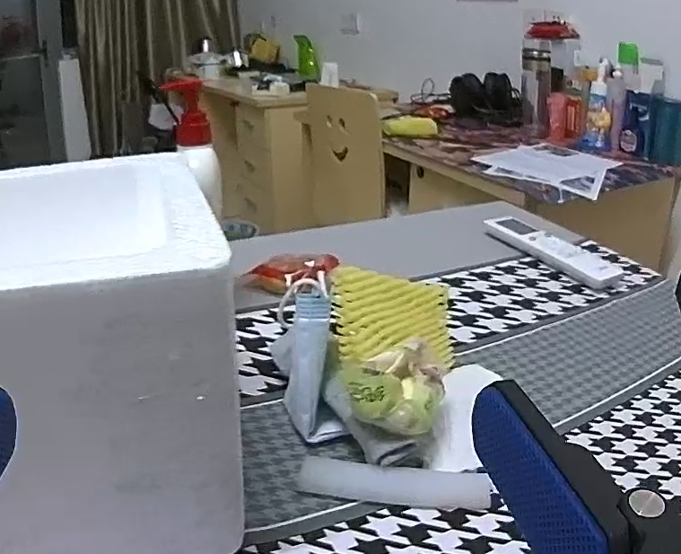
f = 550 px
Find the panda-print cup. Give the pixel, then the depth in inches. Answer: I can't spot any panda-print cup.
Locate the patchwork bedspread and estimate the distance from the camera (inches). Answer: No patchwork bedspread in view, so I can't say.
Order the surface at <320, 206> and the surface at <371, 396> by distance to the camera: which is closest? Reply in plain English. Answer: Looks like the surface at <371, 396>.
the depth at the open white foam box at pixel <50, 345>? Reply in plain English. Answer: About 6.5 inches.
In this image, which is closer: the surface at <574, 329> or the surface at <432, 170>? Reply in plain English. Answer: The surface at <574, 329> is nearer the lens.
